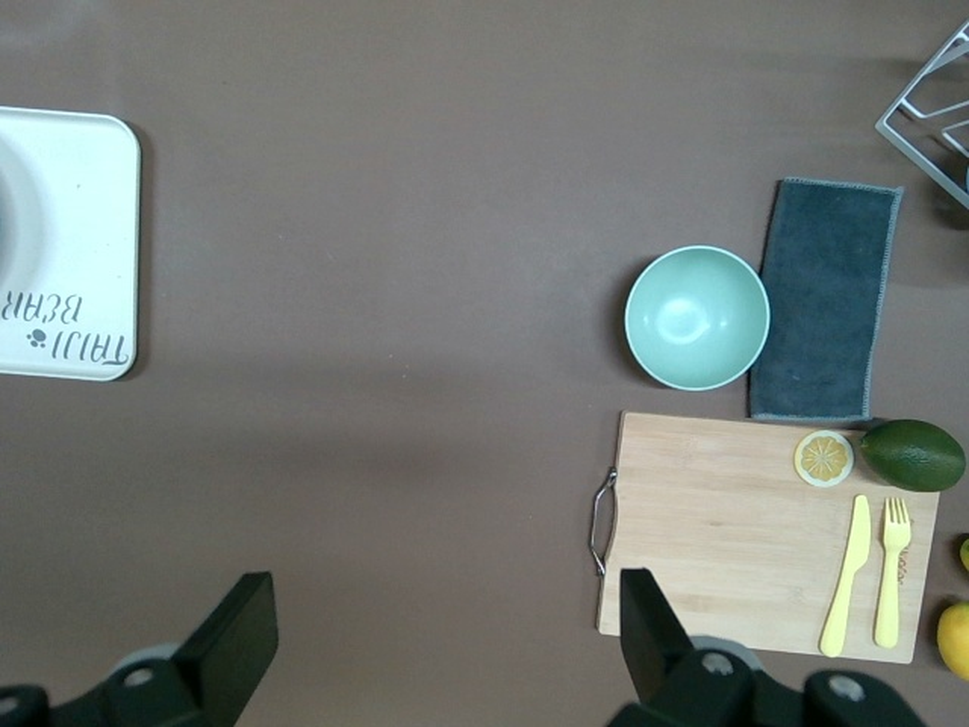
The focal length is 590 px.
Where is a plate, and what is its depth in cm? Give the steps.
Pixel: (68, 165)
Opposite edges: (70, 112), (70, 377)
Size in pixels = 377 − 112 = 265 px
True size ≈ 26.5 cm
Depth = focal length × true size ÷ size in pixels = 590 × 26.5 ÷ 265 = 59.0 cm
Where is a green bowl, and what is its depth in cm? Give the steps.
Pixel: (698, 309)
Opposite edges: (697, 246), (697, 390)
Size in pixels = 390 − 246 = 144 px
True size ≈ 13.4 cm
Depth = focal length × true size ÷ size in pixels = 590 × 13.4 ÷ 144 = 54.9 cm
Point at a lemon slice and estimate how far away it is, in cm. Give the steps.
Pixel: (822, 455)
Opposite edges: (794, 458), (853, 458)
Size in pixels = 853 − 794 = 59 px
True size ≈ 5.9 cm
Depth = focal length × true size ÷ size in pixels = 590 × 5.9 ÷ 59 = 59.0 cm
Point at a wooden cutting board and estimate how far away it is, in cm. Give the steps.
Pixel: (742, 544)
Opposite edges: (615, 521), (929, 552)
Size in pixels = √((929 − 615)² + (552 − 521)²) = 316 px
True size ≈ 32.3 cm
Depth = focal length × true size ÷ size in pixels = 590 × 32.3 ÷ 316 = 60.3 cm
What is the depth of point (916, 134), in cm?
56.9
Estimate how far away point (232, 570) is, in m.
0.62
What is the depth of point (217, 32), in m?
0.57
